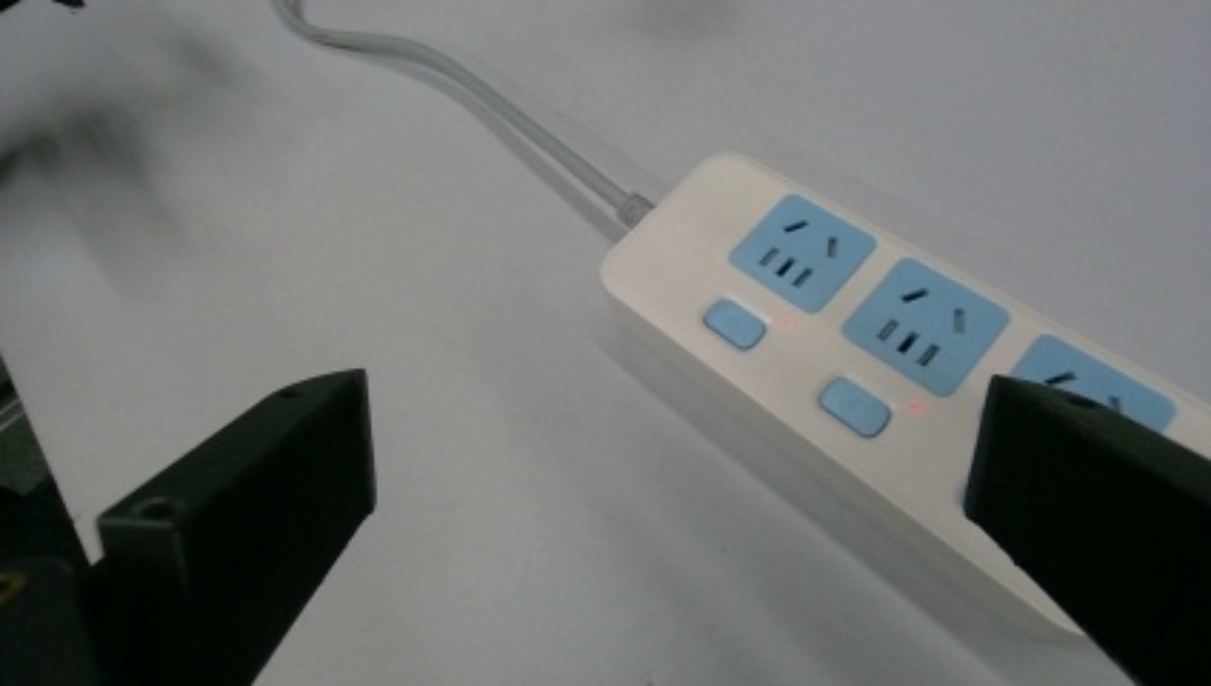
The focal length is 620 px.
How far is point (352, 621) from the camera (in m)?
0.201
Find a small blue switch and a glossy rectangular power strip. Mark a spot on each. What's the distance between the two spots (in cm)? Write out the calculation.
Small blue switch: at (846, 401), depth ≈ 17.1 cm
Glossy rectangular power strip: at (835, 332), depth ≈ 18.0 cm
Difference across the image ≈ 1.9 cm
Depth difference = 18.0 - 17.1 = 0.9 cm
Straight-line distance = √(difference across the image² + depth difference²) = √(1.9² + 0.9²) = 2.1 cm
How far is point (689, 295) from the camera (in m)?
0.195
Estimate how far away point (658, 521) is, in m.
0.194
